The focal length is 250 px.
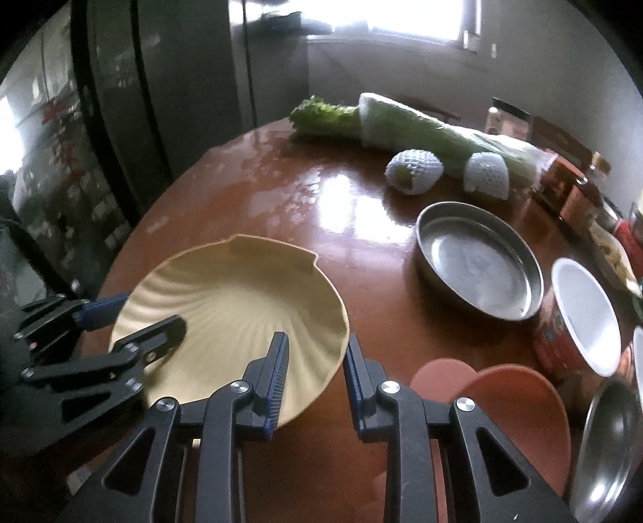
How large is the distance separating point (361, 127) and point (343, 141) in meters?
0.058

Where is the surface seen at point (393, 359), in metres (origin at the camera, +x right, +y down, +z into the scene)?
(0.049, 0.053, 0.147)

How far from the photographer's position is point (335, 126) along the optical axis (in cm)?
32.9

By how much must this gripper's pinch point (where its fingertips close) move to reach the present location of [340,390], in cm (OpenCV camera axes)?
(1.3, 3.1, 0.6)

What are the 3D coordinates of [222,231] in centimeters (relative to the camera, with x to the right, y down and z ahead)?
(-9.2, -4.2, 22.6)

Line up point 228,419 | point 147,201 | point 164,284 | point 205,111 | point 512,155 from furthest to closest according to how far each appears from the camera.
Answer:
point 147,201
point 205,111
point 512,155
point 164,284
point 228,419

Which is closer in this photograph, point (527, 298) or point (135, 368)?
point (135, 368)

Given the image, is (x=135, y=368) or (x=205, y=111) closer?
(x=135, y=368)

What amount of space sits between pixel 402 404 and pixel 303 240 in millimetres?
167

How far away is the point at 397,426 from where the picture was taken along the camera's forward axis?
0.199ft

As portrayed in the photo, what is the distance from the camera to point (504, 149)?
0.240 meters

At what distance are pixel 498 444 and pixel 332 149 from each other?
0.385m

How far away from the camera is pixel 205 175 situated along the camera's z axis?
306 mm

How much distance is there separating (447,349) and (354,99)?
1.307 m

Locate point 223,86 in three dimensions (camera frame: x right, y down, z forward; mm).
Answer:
(-301, -603, 582)

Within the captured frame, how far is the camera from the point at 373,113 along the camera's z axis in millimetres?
285

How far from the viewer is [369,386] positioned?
3.22 inches

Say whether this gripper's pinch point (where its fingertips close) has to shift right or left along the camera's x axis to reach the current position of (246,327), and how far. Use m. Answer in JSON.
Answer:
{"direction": "left", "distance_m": 0.046}

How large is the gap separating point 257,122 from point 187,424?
94.1cm

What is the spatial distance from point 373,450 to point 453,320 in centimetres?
10.9

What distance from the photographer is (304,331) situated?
14.1 centimetres

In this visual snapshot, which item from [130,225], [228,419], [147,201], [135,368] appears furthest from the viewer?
[130,225]

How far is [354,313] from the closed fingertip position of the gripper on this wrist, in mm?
48

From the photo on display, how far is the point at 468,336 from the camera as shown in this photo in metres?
0.153

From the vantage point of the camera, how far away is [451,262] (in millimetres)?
198

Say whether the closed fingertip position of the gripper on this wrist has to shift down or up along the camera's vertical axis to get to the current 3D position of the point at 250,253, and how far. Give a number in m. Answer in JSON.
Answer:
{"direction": "up", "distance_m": 0.052}

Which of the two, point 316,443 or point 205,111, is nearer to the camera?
point 316,443
